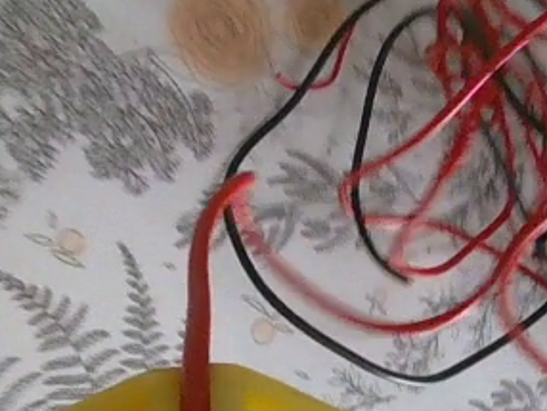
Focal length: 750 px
For this image, determine the depth of the spot at pixel (62,325). Reply in plain English.
Looking through the camera, the spot at pixel (62,325) is about 0.216 meters away.
Let me know whether the spot at pixel (295,161) is farther from the camera than 0.4 meters.
No
Not the pixel distance, the real one: how far is the spot at pixel (417,197) from the spot at pixel (366,262)? Reply in plain English.
The spot at pixel (417,197) and the spot at pixel (366,262) sit about 0.037 meters from each other.
